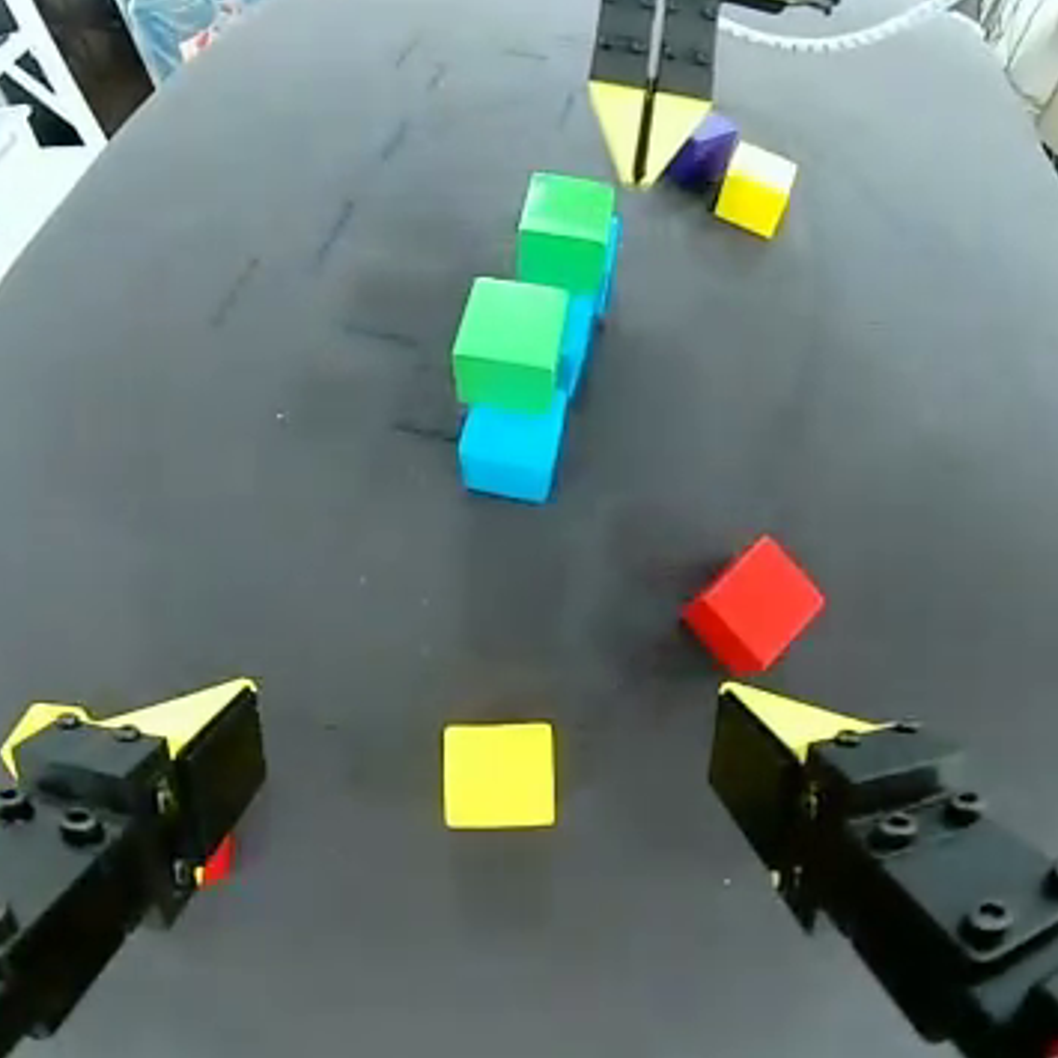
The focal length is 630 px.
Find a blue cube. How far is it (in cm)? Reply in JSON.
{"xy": [505, 448], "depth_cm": 19.7}
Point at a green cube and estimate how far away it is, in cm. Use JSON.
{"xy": [505, 359], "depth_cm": 17.7}
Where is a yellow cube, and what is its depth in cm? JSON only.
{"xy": [499, 764], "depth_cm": 16.2}
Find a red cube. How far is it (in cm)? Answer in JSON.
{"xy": [764, 597], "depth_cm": 17.6}
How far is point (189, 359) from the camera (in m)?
0.256
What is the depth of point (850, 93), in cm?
32.8
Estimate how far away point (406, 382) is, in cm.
24.5
